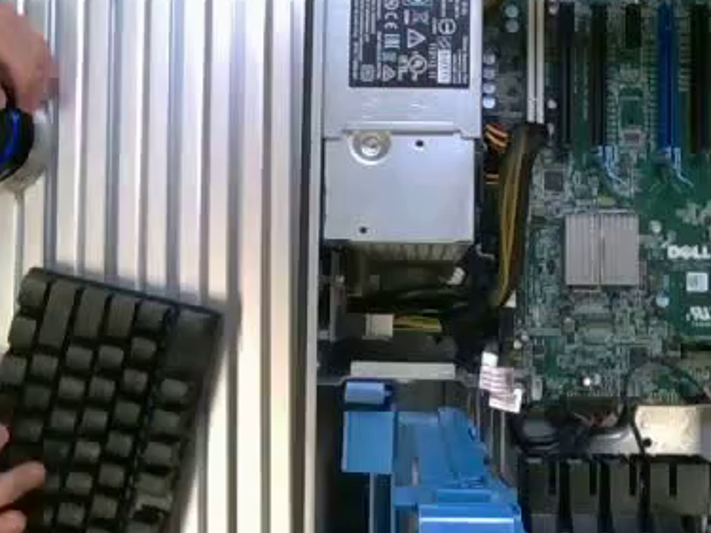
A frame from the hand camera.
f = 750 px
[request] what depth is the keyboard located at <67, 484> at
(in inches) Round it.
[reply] 18
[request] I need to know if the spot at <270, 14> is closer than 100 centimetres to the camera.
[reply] Yes
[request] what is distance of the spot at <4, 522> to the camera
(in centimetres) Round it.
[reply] 43
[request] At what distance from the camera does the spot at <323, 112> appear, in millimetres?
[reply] 311
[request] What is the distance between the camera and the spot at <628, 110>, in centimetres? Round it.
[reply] 44
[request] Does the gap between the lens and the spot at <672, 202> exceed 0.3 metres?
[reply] Yes
